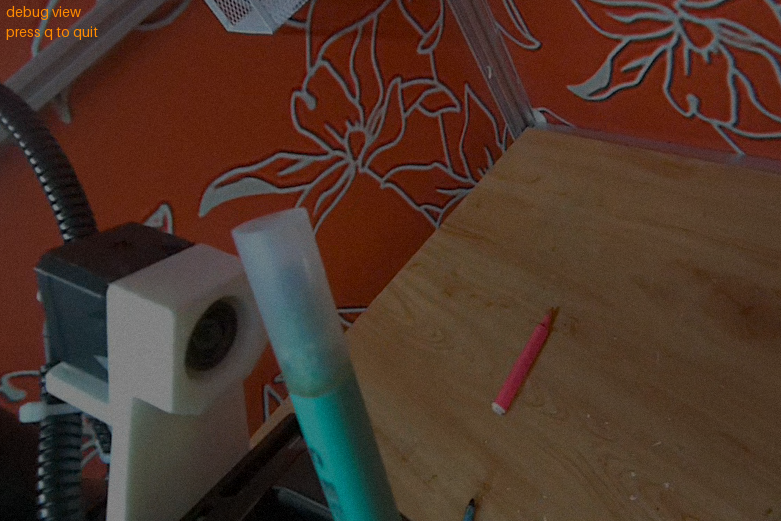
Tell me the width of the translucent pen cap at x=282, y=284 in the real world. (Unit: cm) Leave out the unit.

1.5

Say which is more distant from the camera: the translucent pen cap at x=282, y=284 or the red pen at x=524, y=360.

red pen

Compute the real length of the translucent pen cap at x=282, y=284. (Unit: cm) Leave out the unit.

3.7

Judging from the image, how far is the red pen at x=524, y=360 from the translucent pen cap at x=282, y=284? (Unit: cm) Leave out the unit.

45.9

